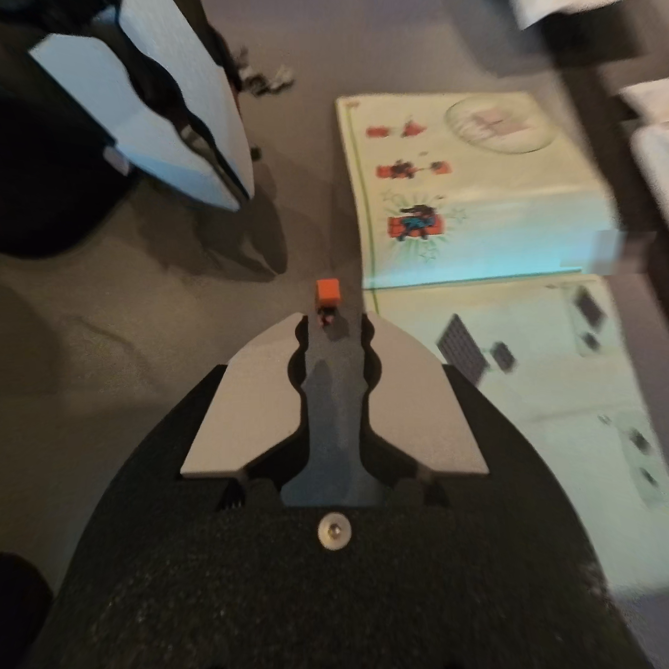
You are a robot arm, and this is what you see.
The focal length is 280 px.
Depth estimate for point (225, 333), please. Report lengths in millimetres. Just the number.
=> 191
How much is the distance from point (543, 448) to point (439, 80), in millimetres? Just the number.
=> 321
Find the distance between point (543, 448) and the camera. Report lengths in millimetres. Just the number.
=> 178
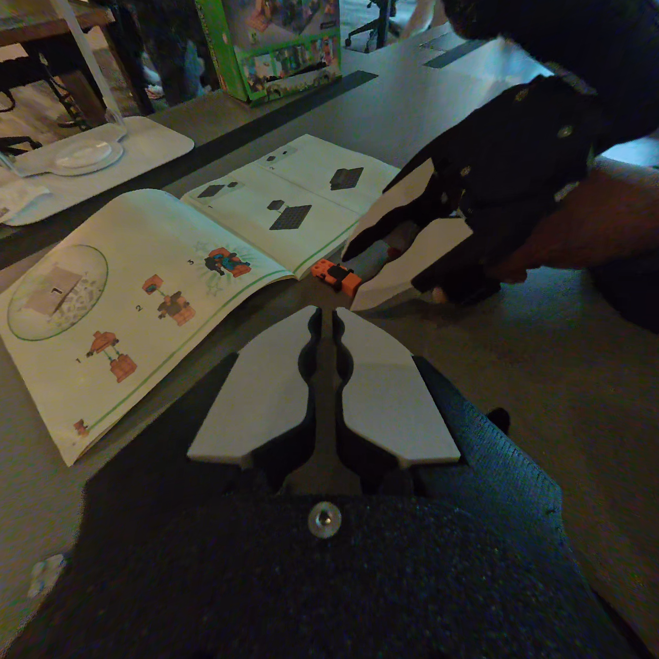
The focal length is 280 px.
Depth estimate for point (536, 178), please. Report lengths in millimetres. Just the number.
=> 125
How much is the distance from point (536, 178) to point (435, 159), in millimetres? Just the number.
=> 71
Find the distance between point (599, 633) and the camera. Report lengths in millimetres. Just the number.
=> 41
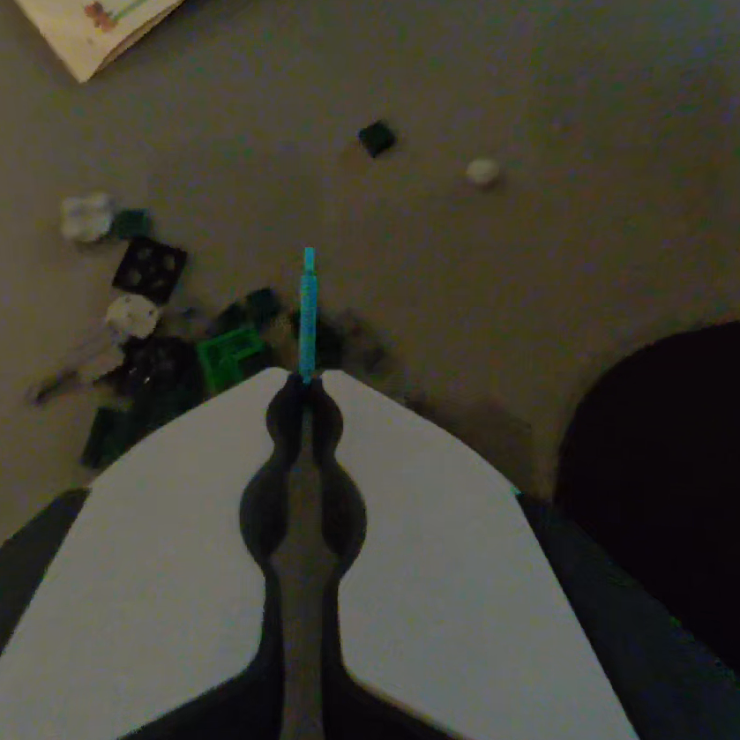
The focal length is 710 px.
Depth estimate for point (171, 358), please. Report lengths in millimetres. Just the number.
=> 183
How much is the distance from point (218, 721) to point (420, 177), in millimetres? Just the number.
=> 174
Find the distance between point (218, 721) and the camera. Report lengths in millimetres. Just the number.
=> 64
